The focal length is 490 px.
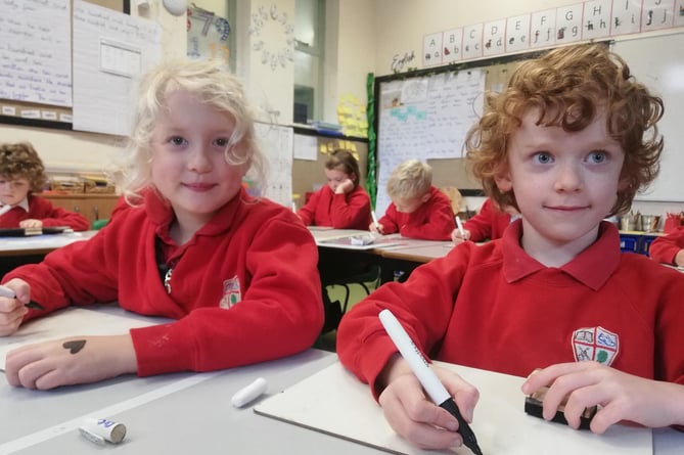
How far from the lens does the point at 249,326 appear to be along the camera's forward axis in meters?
0.70

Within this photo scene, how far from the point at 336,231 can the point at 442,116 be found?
200cm

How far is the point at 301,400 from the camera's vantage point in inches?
21.8

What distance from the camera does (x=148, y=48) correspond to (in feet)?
11.0

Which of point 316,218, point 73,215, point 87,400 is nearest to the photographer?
point 87,400

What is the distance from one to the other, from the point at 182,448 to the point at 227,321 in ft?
0.83

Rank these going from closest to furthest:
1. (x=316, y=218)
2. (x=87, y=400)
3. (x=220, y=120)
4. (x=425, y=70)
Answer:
(x=87, y=400), (x=220, y=120), (x=316, y=218), (x=425, y=70)

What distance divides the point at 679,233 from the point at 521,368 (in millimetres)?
1805

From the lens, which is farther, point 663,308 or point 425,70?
point 425,70

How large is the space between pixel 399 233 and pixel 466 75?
6.52 feet

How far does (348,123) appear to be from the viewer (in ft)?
16.1

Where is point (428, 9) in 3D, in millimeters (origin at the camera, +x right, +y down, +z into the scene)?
(834, -2089, 4727)

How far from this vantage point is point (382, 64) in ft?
16.7

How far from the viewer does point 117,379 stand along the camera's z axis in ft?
2.05

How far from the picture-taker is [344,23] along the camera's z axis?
15.6ft

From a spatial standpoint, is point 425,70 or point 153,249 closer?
point 153,249

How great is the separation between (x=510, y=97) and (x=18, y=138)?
2893 millimetres

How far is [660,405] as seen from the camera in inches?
19.2

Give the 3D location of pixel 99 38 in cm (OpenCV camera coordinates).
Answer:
(-151, -118, 307)

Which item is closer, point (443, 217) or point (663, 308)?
point (663, 308)

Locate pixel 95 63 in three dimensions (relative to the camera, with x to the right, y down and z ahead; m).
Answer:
(-1.54, -1.02, 3.07)

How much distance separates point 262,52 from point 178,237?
11.0 ft

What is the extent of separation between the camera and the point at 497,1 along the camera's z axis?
4320 mm
